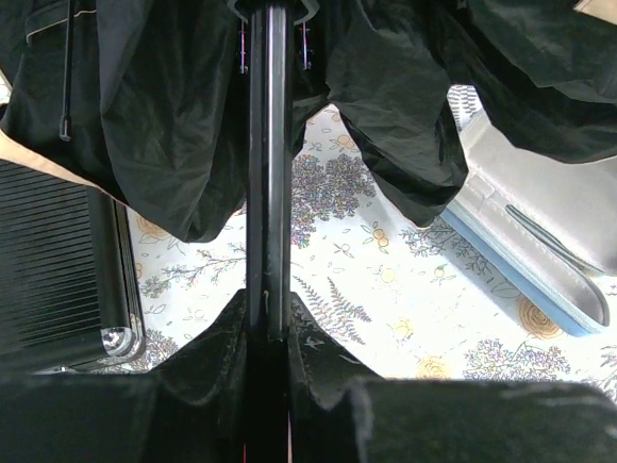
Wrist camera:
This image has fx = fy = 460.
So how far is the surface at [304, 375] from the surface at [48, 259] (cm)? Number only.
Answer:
27.8
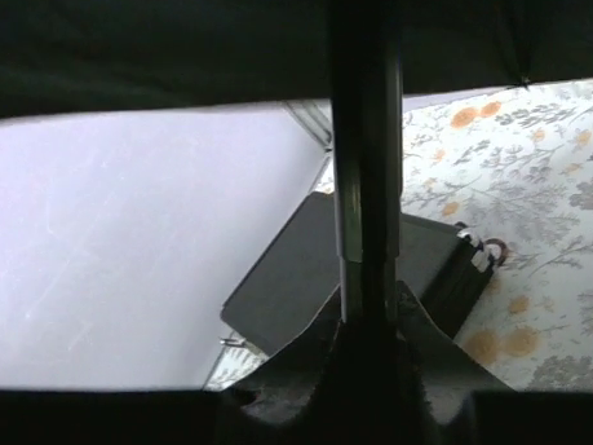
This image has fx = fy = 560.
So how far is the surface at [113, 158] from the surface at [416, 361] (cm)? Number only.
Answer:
74.5
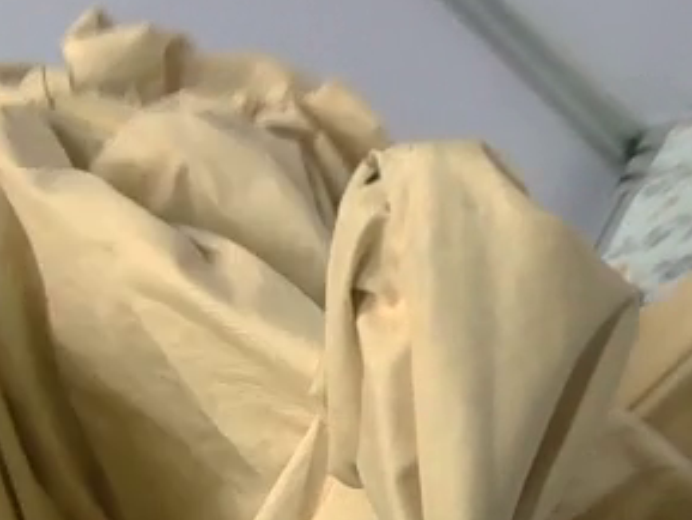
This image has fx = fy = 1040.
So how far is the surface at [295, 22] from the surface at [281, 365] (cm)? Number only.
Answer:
69.6
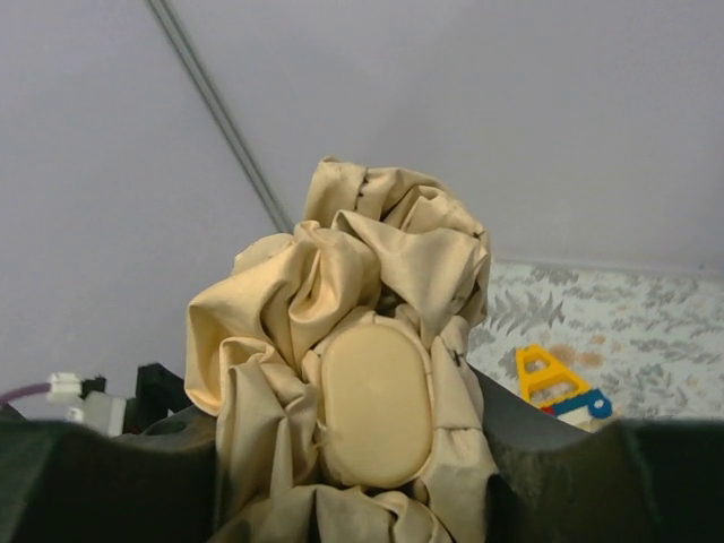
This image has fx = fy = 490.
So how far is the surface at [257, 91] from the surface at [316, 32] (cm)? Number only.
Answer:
19.8
